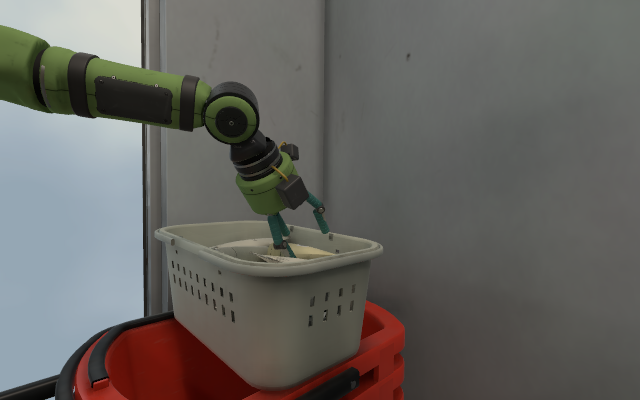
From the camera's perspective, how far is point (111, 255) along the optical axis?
2.613 ft

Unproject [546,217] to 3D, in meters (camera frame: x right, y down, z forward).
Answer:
(0.326, 0.025, 0.469)

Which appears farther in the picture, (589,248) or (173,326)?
(173,326)

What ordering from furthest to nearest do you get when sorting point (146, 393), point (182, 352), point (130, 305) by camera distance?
point (130, 305)
point (182, 352)
point (146, 393)

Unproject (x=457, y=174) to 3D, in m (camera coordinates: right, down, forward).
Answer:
(0.247, -0.046, 0.585)

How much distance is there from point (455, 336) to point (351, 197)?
1.279ft

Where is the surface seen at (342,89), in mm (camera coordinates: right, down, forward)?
(60, -293, 862)

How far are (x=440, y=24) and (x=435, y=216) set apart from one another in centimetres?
36.2

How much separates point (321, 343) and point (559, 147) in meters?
0.424

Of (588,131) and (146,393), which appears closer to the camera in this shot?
(588,131)

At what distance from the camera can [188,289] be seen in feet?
1.702

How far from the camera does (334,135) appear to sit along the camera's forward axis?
89.4 cm

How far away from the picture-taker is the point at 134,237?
82.2 cm

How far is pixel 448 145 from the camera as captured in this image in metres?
0.600

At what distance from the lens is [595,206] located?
42.2cm

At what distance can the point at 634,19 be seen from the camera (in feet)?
1.276

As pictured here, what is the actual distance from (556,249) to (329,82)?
67.7 centimetres

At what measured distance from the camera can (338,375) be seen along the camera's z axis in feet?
1.446

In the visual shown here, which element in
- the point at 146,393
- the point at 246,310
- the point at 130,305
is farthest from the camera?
the point at 130,305

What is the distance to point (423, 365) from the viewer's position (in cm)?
65.3

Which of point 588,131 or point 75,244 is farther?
point 75,244

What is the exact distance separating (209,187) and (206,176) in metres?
0.027

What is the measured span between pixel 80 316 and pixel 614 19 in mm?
1115
